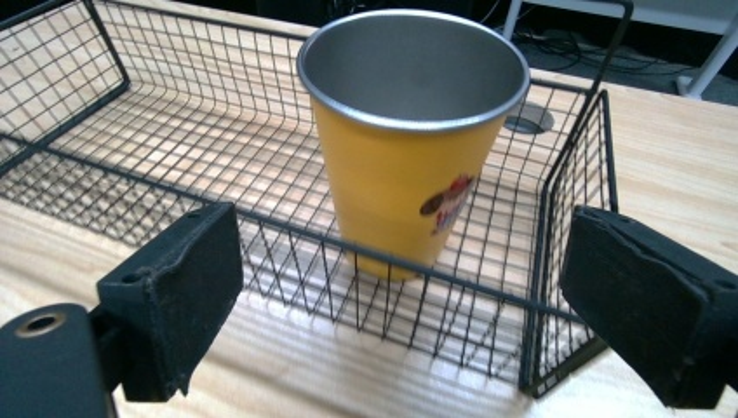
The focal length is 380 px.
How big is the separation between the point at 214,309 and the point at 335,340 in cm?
12.1

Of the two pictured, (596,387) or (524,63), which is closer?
(524,63)

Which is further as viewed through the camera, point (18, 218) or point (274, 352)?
point (18, 218)

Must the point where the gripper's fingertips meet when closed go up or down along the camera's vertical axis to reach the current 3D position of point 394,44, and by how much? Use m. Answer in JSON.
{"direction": "up", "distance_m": 0.083}

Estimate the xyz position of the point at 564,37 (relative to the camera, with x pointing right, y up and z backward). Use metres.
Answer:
(0.922, 0.804, -1.764)

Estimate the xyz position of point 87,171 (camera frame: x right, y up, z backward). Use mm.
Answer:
(-195, 26, -261)

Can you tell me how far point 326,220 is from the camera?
0.24m

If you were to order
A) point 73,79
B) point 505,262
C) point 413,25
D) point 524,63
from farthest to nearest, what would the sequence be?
point 73,79 → point 505,262 → point 413,25 → point 524,63

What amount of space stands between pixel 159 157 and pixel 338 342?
0.641ft

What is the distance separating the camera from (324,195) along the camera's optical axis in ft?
0.82

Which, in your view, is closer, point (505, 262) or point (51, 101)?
point (505, 262)

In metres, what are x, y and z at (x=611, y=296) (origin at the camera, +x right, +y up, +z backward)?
(0.048, -0.017, -0.073)

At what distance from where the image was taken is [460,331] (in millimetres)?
191

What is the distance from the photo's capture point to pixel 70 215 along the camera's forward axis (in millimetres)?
241

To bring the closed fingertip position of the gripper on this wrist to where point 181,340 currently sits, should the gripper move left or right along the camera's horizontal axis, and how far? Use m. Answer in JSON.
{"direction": "left", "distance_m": 0.041}

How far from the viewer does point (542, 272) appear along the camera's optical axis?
0.21 meters

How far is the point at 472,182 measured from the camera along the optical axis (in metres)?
0.16

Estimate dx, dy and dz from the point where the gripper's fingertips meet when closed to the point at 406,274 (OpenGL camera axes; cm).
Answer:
(1.2, -2.9, -9.2)

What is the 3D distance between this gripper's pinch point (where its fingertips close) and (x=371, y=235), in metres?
0.06

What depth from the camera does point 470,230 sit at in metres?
0.23

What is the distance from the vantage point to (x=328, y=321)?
0.637ft

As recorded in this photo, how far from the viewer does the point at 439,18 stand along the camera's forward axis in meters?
0.17

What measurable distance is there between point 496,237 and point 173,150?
0.24m

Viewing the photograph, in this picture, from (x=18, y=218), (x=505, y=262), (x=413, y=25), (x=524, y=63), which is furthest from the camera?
(x=18, y=218)

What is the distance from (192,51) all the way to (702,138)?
1.518 ft

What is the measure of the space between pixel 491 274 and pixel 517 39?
1.85m

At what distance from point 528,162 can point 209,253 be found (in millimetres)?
251
